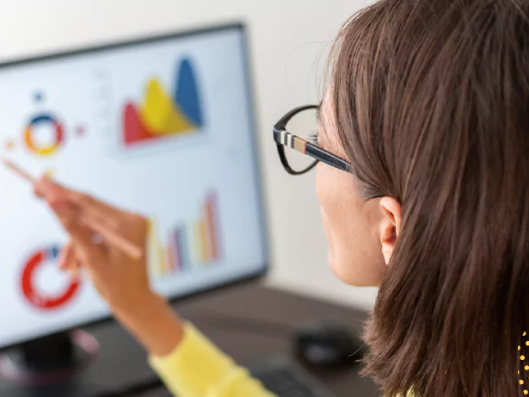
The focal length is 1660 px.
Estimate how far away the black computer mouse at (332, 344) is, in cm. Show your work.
Opposite edges: (294, 346), (363, 346)
Real size ≈ 8.0 cm
Size in the image = 363 - 294 = 69 px
Depth = focal length * real size / size in the image = 1660 * 8.0 / 69 = 192.5 cm
